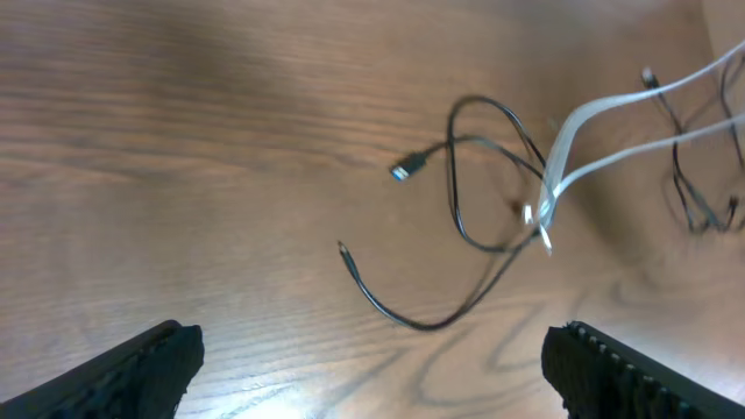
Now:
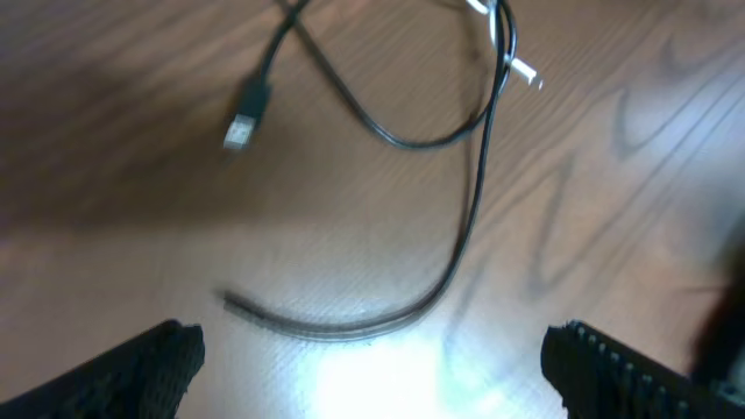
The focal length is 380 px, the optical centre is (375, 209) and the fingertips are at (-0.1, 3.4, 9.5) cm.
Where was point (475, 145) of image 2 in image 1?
[499, 262]
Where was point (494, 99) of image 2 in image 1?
[524, 245]
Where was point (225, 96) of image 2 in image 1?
[400, 155]
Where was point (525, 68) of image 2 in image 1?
[547, 240]
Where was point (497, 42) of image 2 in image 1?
[542, 217]
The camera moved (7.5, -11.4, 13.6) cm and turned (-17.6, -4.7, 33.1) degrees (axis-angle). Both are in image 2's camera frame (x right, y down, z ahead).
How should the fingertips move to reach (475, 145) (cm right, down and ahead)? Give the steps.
Match in image 1: (499, 262)
Lens distortion: small
Without the rotation = (499, 262) rotated by (17.6, 4.7, -33.1) degrees = (513, 59)
Shift in y = 59 - 145 = -86 px
Pixels from centre = 59 - 209 = -150 px
Depth = (focal length * move down - pixels from centre * move ahead) / shift = (380 * (-11.4) - (-150) * 13.6) / (-86) = (-4332 - (-2040)) / (-86) = -2292 / (-86) = 26.7 cm
Right of the camera = (x - centre x) * depth / focal length = (475 - 375) * 26.7 / 380 = 7.0 cm
Down from the camera = (y - centre y) * depth / focal length = (145 - 209) * 26.7 / 380 = -4.5 cm
Offset = (right, down, depth) - fingertips = (7.0, -4.5, 26.7) - (-0.1, 3.4, 9.5) = (7.1, -7.9, 17.2) cm
Between the fingers? no
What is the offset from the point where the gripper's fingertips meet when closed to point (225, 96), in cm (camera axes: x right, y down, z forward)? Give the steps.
Match in image 1: (400, 155)
Lens distortion: small
Without the rotation = (400, 155) rotated by (17.6, 4.7, -33.1) degrees = (361, 17)
Shift in x = 361 - 225 = 136 px
Pixels from centre = 361 - 375 = -14 px
Depth = (focal length * move right - pixels from centre * move ahead) / shift = (380 * 7.5 - (-14) * 13.6) / 136 = (2850 - (-190.4)) / 136 = 3040.4 / 136 = 22.4 cm
Right of the camera ≈ -8.9 cm
Down from the camera ≈ -6.8 cm
Offset = (right, down, depth) - fingertips = (-8.9, -6.8, 22.4) - (-0.1, 3.4, 9.5) = (-8.8, -10.2, 12.9) cm
Between the fingers? no
